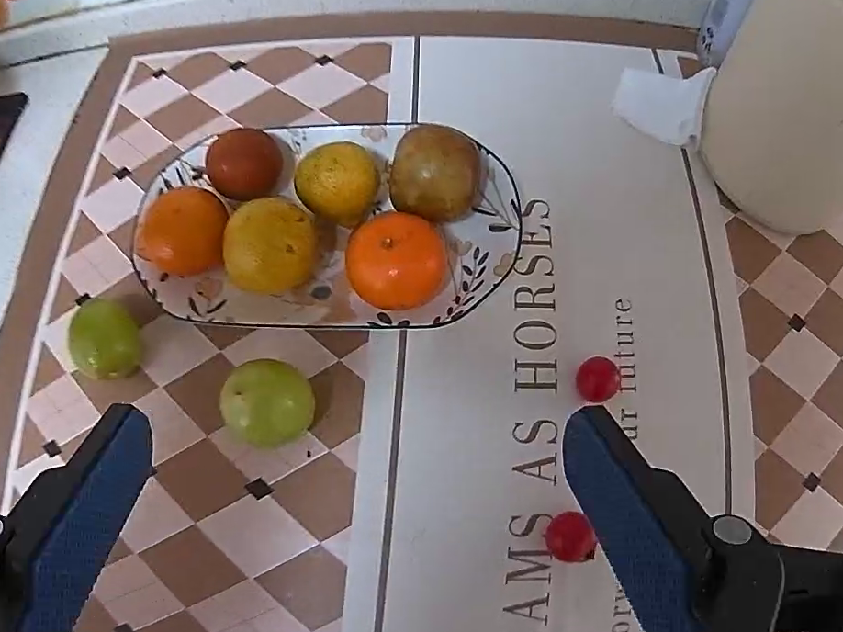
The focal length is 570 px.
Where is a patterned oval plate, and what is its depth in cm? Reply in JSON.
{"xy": [484, 242], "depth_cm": 38.1}
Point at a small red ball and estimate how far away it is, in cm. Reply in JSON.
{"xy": [596, 379], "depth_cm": 32.1}
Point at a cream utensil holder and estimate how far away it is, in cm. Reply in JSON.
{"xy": [820, 85], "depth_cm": 25.2}
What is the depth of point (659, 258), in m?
0.370
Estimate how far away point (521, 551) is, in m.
0.301
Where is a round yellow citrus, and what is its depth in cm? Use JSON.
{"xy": [269, 242], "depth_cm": 34.5}
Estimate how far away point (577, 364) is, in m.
0.348
